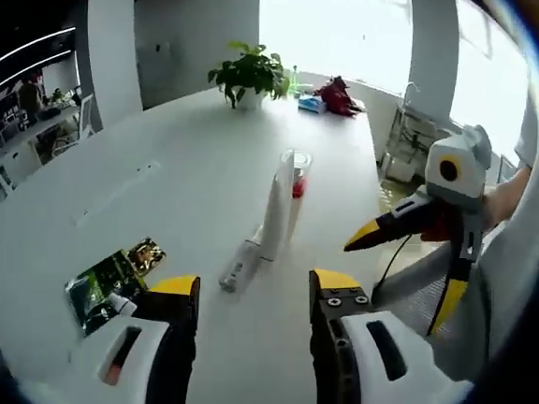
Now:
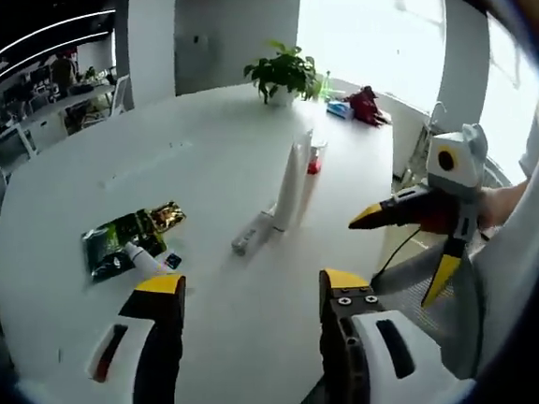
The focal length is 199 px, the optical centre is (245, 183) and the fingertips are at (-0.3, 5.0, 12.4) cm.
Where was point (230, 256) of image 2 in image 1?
[219, 295]
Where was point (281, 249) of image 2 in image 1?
[271, 279]
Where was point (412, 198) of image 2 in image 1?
[411, 210]
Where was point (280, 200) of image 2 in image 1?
[265, 227]
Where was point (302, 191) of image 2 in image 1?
[289, 217]
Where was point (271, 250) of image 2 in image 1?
[261, 281]
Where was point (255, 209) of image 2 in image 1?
[238, 237]
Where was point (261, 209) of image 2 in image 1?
[245, 236]
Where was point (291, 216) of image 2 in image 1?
[279, 244]
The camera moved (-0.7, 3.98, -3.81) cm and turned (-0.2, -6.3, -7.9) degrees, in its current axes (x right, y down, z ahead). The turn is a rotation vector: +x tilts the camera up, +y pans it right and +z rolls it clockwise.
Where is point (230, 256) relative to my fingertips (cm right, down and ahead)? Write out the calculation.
In image 1: (219, 295)
Lens distortion: too large to triangulate
Depth: about 29.7 cm
Right of the camera: about -2.3 cm
Down from the camera: about 11.6 cm
From the fingertips = (right, down, depth) - fingertips = (-2.3, 11.6, 29.7) - (-0.3, 5.0, 12.4) = (-2.0, 6.6, 17.3) cm
Between the fingers? no
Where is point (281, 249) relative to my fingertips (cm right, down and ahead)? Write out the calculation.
In image 1: (271, 279)
Lens distortion: too large to triangulate
Depth: about 31.2 cm
Right of the camera: about 5.9 cm
Down from the camera: about 10.9 cm
From the fingertips = (right, down, depth) - fingertips = (5.9, 10.9, 31.2) - (-0.3, 5.0, 12.4) = (6.2, 5.9, 18.8) cm
Between the fingers? no
